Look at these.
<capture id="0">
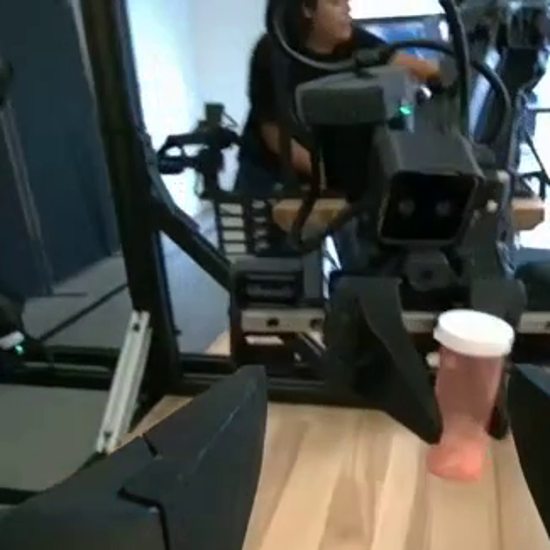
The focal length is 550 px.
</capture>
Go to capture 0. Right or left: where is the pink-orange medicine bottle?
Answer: right
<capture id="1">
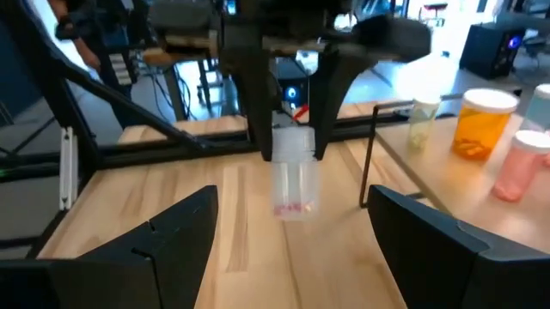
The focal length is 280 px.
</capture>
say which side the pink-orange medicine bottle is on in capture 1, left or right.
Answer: right
